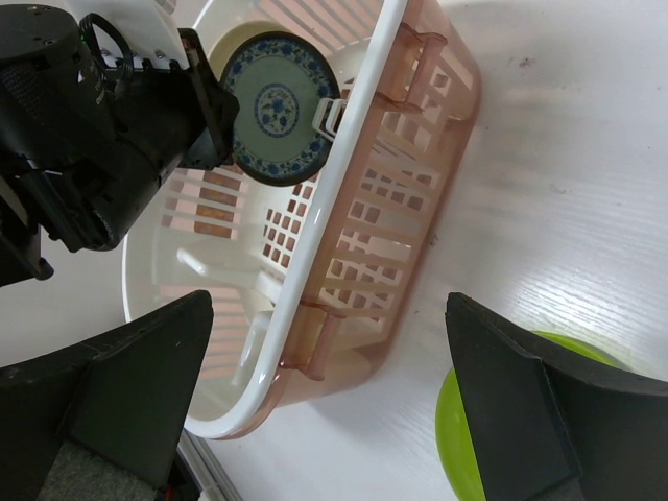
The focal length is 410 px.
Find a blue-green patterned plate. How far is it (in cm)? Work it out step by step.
Pixel: (279, 77)
Endpoints: (271, 33), (297, 183)
Apparent size = sqrt((297 - 271)**2 + (183 - 33)**2) = 152 px
True size ~ 12.5 cm
Distance = focal length * true size / apparent size = 410 * 12.5 / 152 = 33.7 cm
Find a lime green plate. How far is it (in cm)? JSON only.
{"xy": [453, 437], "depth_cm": 32.1}
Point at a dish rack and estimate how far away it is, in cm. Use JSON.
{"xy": [307, 266], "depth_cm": 25.0}
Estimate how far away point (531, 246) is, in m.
0.318
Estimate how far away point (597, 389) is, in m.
0.062
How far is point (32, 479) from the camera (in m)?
0.067
